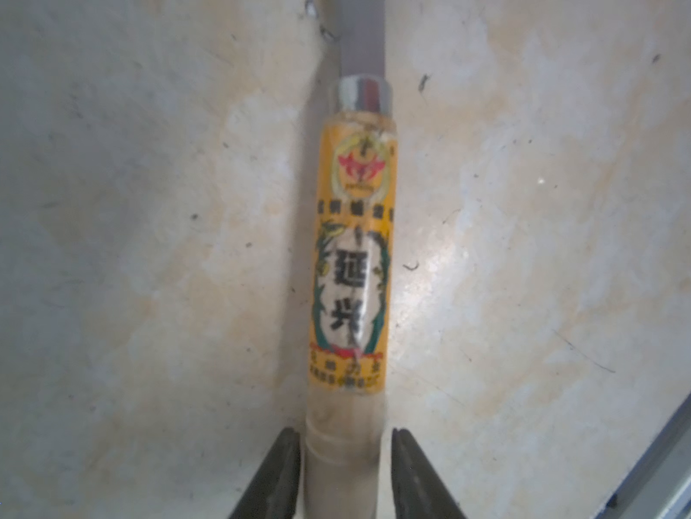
In this image, the depth of the point at x=396, y=376 is roughly 10 cm.
From the lens, the point at x=574, y=160 is about 10 cm away.
The depth of the point at x=455, y=175 is 9 cm.
The estimated depth of the point at x=670, y=450 from the camera is 14 cm.
The z-distance from the camera to the point at x=72, y=187 is 7 cm.
